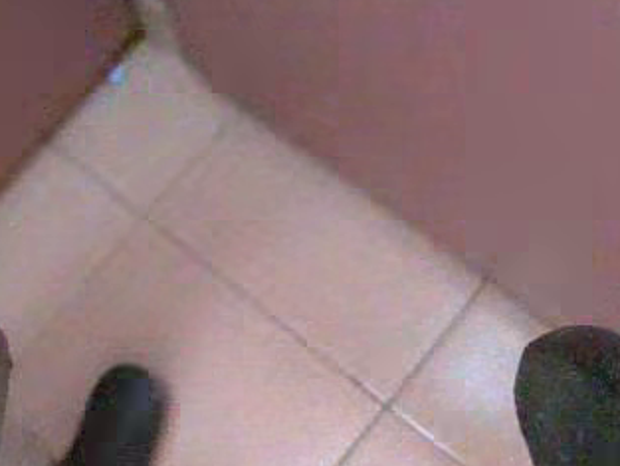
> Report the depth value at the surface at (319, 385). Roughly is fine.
0.69 m.
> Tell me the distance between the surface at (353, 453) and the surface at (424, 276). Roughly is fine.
0.16 m.
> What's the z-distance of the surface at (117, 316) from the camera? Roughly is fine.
0.73 m.
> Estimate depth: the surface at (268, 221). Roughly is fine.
0.73 m.
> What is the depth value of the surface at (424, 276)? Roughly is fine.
0.70 m.
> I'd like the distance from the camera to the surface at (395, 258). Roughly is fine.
0.71 m.
